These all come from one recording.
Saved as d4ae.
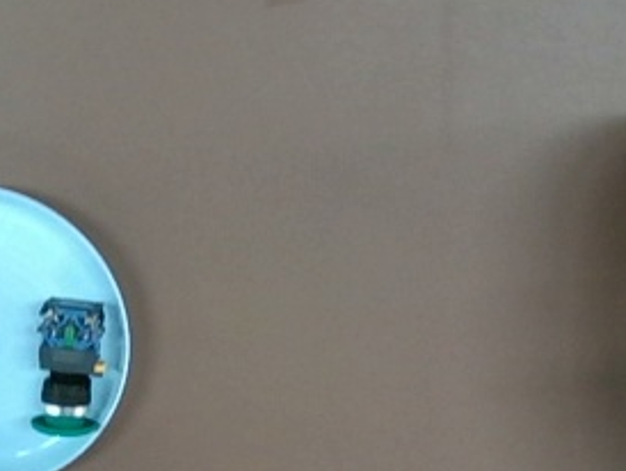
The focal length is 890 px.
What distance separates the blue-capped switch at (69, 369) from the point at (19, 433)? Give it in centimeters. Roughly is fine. Roughly 6 cm
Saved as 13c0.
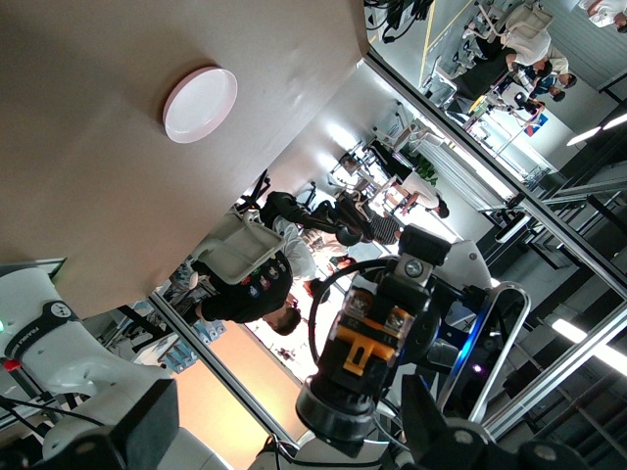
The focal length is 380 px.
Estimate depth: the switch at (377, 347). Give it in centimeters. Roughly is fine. Roughly 23 cm
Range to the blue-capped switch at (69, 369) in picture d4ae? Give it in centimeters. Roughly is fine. Roughly 50 cm
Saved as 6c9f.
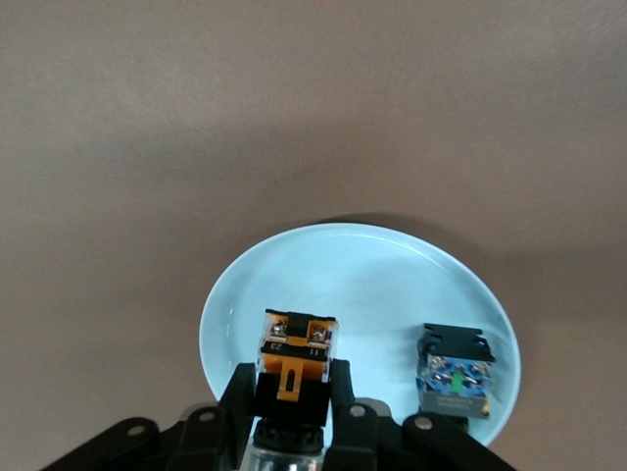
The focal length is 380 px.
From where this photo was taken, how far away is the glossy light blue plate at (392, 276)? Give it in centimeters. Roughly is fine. Roughly 20 cm
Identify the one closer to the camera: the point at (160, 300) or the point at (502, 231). The point at (502, 231)
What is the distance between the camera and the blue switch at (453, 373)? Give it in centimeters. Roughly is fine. Roughly 19 cm
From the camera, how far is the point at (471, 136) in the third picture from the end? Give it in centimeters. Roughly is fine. Roughly 53 cm
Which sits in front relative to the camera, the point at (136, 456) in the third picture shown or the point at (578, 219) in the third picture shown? The point at (136, 456) in the third picture shown
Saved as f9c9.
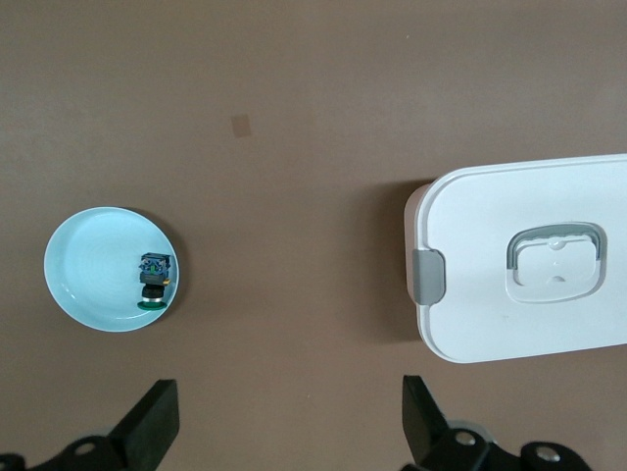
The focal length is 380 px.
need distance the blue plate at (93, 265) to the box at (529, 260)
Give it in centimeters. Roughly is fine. Roughly 58 cm
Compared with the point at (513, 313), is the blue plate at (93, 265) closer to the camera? No
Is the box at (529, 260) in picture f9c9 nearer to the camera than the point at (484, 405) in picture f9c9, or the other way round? The box at (529, 260) in picture f9c9
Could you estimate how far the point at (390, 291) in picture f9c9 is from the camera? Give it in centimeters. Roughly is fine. Roughly 59 cm
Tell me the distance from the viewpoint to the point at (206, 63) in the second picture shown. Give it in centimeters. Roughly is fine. Roughly 72 cm
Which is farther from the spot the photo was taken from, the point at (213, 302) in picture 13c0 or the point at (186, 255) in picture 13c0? The point at (213, 302) in picture 13c0
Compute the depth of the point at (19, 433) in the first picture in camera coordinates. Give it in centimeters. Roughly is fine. Roughly 52 cm
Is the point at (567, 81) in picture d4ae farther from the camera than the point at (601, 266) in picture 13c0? No
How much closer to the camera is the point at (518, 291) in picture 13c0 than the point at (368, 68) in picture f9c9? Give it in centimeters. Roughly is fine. 23 cm
